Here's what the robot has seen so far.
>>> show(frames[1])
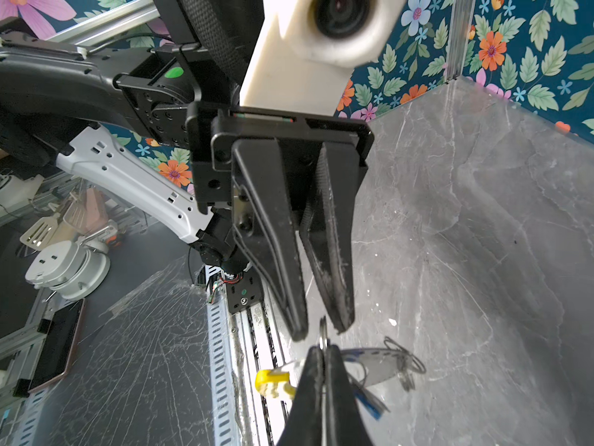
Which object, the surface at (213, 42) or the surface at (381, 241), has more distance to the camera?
the surface at (381, 241)
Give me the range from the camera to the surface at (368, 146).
around 15.0 cm
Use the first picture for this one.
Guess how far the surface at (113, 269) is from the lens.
around 68.9 cm
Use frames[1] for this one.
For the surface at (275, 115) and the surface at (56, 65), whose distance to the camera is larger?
the surface at (56, 65)
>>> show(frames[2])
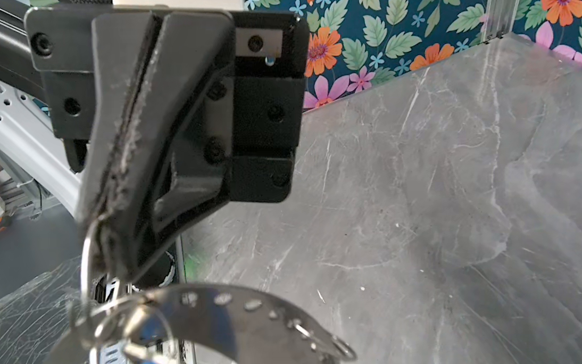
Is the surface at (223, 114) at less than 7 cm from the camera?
no
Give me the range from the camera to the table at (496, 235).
around 49.1 cm
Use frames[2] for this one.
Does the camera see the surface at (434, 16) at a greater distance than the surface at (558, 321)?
yes
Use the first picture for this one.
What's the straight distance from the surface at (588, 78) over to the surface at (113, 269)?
around 113.6 cm
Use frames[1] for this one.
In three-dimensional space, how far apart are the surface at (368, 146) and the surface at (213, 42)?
around 11.2 cm
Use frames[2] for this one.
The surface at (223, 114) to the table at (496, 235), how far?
around 46.0 cm
